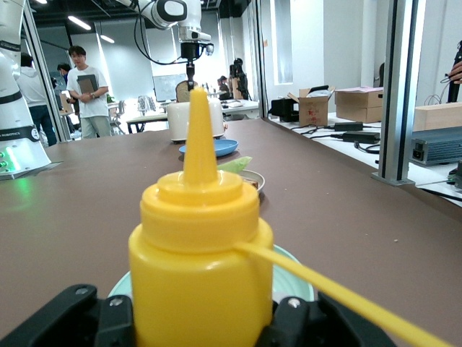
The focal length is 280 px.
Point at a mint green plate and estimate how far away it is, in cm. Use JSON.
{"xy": [296, 288], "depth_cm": 27.1}
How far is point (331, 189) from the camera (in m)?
0.55
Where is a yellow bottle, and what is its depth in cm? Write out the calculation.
Location: (203, 292)
Edge pixels: (141, 217), (259, 217)
Apparent size = 259 − 141 = 118 px
True size ≈ 3.8 cm
Distance from the camera = focal length × true size ÷ apparent size = 280 × 3.8 ÷ 118 = 9.0 cm
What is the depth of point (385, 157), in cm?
54.1
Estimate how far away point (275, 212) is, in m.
0.48
